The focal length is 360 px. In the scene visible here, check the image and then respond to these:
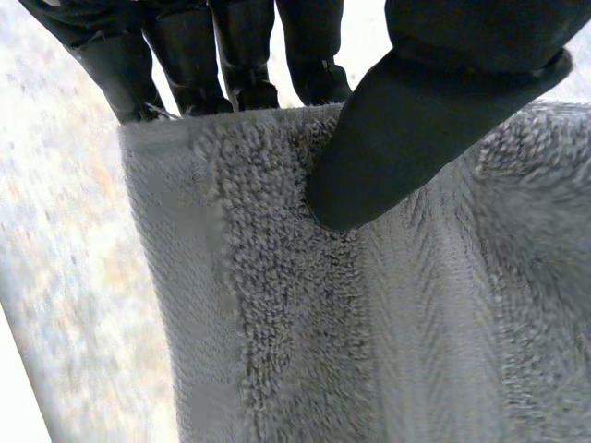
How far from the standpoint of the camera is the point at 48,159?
2.128 feet

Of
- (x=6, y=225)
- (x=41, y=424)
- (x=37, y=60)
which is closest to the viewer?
(x=41, y=424)

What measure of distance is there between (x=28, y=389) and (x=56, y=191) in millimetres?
323

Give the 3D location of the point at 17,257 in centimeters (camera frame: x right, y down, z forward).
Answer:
(-47.1, 5.5, 60.6)

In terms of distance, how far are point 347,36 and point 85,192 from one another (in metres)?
0.62

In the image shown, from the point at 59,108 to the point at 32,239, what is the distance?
251mm

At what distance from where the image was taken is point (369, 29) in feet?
2.62

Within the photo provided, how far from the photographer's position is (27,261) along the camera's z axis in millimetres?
605

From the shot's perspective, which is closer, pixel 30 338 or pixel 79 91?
pixel 30 338

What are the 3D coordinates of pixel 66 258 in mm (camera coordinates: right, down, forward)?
(-391, 59, 613)

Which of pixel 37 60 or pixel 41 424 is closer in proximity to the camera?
pixel 41 424

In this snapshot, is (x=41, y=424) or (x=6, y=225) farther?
(x=6, y=225)

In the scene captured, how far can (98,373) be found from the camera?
578 millimetres

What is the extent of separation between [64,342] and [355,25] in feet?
2.76

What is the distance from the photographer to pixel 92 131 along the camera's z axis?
66.9cm

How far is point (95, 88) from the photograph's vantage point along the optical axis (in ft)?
2.26

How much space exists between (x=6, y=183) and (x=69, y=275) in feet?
0.68

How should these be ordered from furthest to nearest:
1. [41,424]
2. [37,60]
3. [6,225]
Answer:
[37,60], [6,225], [41,424]

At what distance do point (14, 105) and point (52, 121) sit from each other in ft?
0.25

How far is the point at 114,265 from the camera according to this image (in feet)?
2.03

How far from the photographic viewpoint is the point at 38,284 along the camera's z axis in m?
0.60

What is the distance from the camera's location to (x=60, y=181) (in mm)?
641

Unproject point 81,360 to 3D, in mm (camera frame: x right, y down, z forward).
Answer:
(-346, 219, 579)
